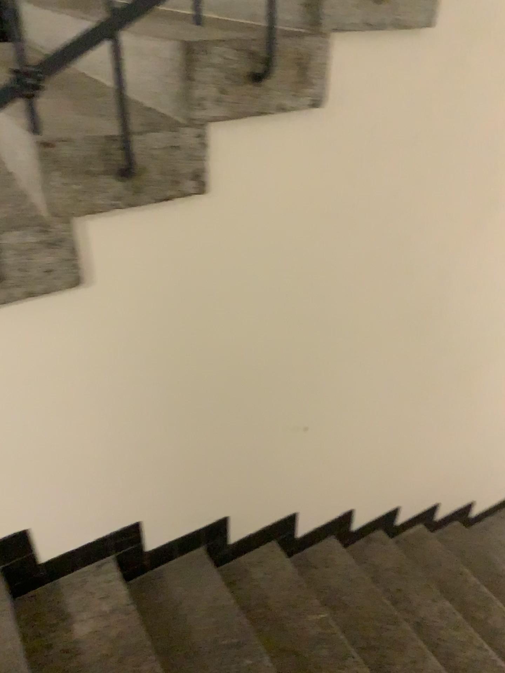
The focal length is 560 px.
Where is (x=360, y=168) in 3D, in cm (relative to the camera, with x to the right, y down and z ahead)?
(28, -42, 146)

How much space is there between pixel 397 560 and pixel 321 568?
45 cm

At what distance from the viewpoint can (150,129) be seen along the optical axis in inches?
45.1

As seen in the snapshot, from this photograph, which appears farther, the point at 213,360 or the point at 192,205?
the point at 213,360

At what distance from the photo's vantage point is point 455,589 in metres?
2.49

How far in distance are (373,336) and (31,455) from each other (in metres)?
1.10

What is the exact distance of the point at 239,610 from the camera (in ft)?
6.02

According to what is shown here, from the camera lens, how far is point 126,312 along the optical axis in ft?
4.30

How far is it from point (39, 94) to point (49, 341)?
0.62 m

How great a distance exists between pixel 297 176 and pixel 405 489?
1.73 meters

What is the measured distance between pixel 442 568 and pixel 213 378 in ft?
5.66

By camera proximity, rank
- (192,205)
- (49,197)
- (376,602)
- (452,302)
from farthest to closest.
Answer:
(376,602) → (452,302) → (192,205) → (49,197)

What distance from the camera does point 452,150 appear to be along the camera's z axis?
5.15 ft

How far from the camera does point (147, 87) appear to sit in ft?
3.88

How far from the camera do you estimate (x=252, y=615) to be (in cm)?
185

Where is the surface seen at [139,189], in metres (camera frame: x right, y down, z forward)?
(-0.23, -0.28, 1.13)

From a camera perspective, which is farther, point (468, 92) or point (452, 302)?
point (452, 302)

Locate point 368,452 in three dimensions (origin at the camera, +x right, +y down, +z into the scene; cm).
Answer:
(46, 48, 219)

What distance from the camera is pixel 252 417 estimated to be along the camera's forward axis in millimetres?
1743

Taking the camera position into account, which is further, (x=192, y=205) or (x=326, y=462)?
(x=326, y=462)

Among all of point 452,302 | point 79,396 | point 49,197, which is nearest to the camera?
point 49,197

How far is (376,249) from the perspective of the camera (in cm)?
165

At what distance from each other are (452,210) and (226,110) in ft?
2.86
